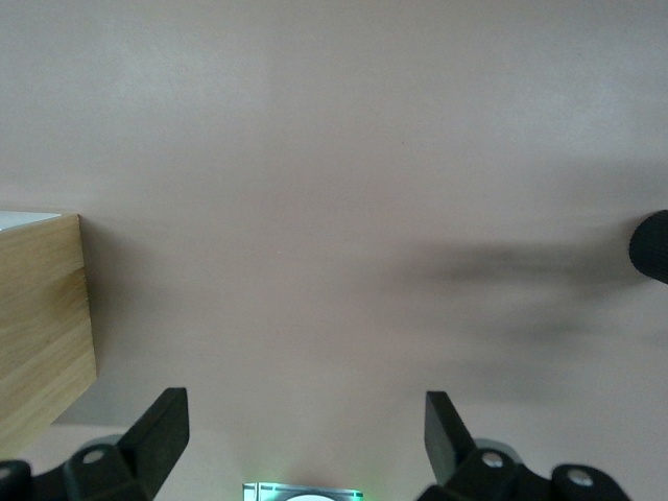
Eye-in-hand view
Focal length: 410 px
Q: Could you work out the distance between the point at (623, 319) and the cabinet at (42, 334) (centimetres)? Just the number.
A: 76.6
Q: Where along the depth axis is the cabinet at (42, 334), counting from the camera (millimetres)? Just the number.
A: 487
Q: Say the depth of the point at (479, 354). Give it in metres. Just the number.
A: 0.581
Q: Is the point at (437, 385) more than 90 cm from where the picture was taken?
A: no
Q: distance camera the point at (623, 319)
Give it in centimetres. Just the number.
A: 56.3
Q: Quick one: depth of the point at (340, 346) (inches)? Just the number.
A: 22.9
